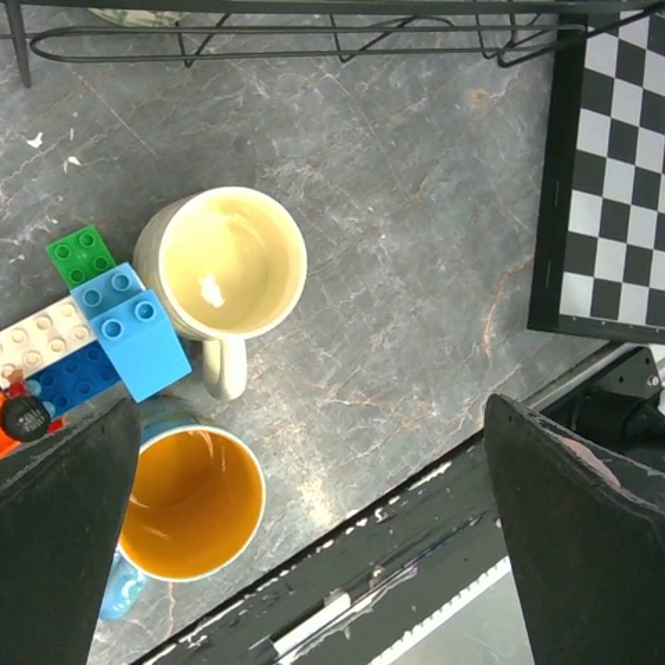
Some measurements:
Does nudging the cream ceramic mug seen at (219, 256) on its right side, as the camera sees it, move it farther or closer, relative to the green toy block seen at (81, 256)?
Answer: Closer.
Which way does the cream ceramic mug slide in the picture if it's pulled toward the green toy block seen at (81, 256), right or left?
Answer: Left.
